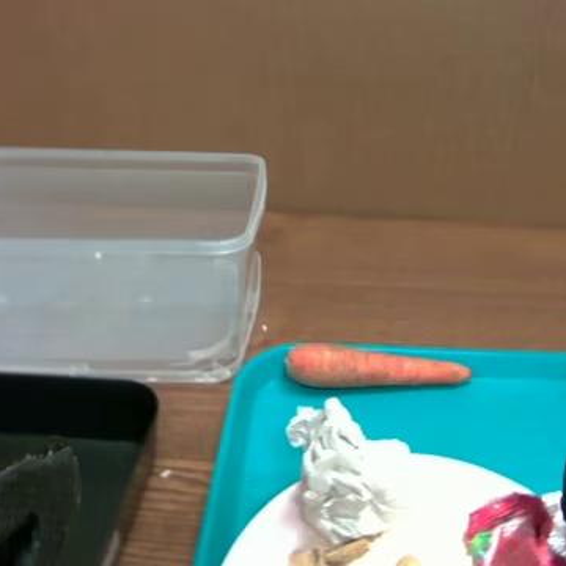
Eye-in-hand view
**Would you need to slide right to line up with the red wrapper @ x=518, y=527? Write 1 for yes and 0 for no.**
1

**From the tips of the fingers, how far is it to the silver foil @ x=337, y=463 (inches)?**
5.9 in

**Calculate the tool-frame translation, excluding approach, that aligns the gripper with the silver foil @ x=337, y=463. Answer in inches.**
0.3 in to the right, 4.2 in down

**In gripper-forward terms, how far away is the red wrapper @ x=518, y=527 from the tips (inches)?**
3.6 in

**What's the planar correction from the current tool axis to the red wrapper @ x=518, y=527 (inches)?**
3.6 in to the right, 5.2 in down

